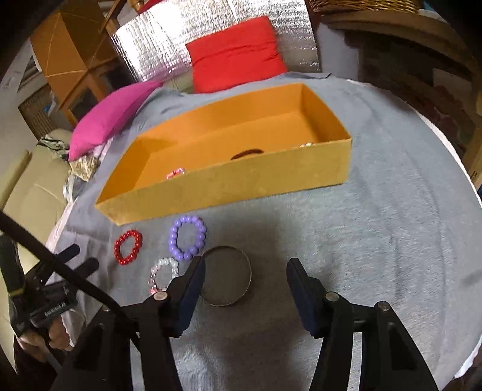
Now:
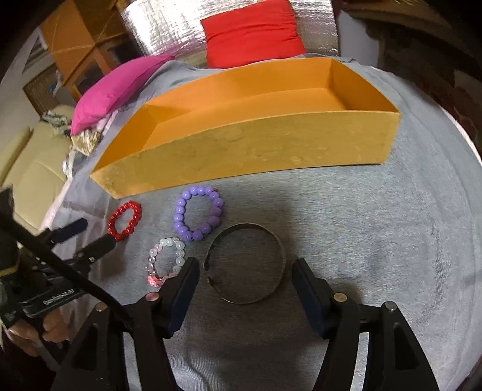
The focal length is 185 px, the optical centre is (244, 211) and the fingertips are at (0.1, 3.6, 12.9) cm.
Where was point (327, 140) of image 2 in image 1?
[290, 171]
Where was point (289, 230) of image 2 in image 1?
[256, 249]
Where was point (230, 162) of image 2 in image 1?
[211, 195]
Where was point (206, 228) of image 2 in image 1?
[193, 249]
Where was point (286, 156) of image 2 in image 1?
[256, 187]
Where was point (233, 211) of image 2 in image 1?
[213, 235]
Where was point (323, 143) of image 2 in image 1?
[287, 174]
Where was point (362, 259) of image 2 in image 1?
[318, 268]
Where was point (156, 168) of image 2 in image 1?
[151, 201]
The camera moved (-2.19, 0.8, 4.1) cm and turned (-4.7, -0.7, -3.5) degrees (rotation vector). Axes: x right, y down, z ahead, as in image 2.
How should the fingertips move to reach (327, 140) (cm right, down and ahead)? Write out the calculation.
Same point in image 1: (290, 171)
Lens distortion: too large to triangulate
Estimated depth ≈ 13.5 cm
Right of the camera ≈ 7.0 cm
Down from the camera ≈ -5.9 cm
Offset = (right, down, depth) - fingertips = (7.0, -5.9, 13.5) - (0.1, 3.6, 12.9) = (6.9, -9.5, 0.6) cm
Would closing now pinch that exact spot? no
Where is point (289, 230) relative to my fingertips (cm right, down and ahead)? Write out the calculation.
Same point in image 1: (256, 249)
Lens distortion: small
With the camera's turn undone = (256, 249) rotated by (4.7, 0.7, 3.5) degrees = (256, 234)
Parallax in x = 256 - 289 = -33 px
Pixels from centre = 256 - 244 = 12 px
Depth = (focal length × move right - pixels from centre × move ahead) / parallax = (185 × (-2.19) - 12 × 4.1) / (-33) = (-405.15 - 49.2) / (-33) = -454.35 / (-33) = 13.8 cm
Right of the camera = (x - centre x) × depth / focal length = (289 - 244) × 13.8 / 185 = 3.4 cm
Down from the camera = (y - centre y) × depth / focal length = (230 - 211) × 13.8 / 185 = 1.4 cm
Offset = (right, down, depth) - fingertips = (3.4, 1.4, 13.8) - (0.1, 3.6, 12.9) = (3.3, -2.2, 0.9) cm
Would closing now pinch that exact spot? no
